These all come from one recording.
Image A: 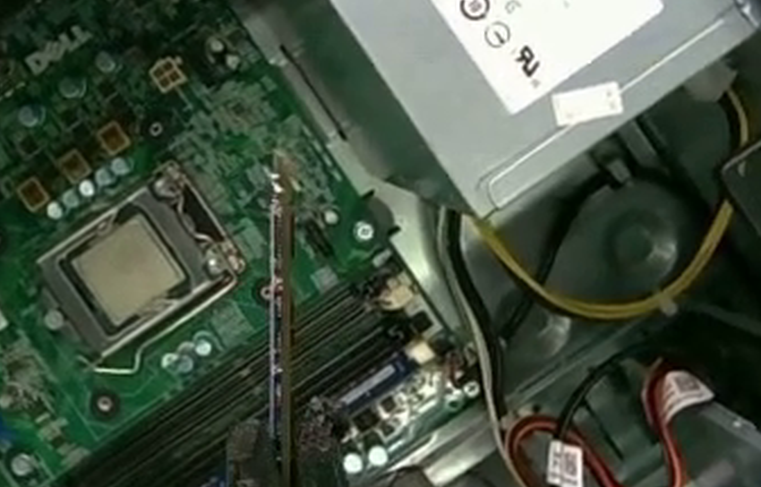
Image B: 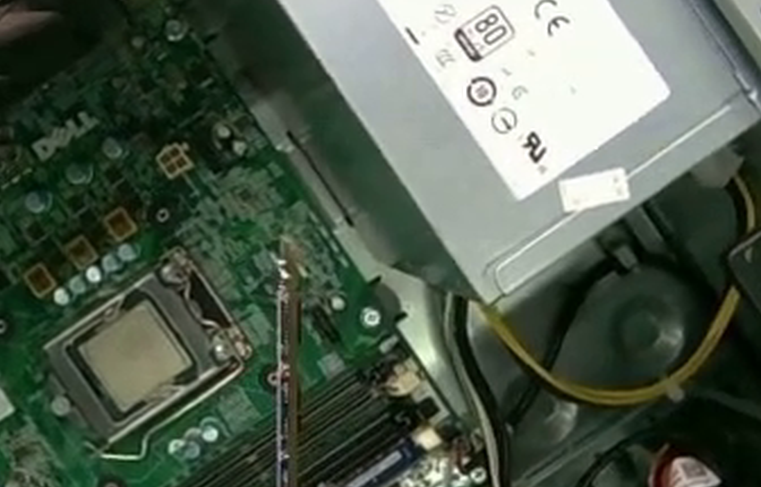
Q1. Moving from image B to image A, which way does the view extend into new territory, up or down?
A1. down

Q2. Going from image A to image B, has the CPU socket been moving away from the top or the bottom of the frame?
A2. the top

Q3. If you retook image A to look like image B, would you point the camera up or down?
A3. up

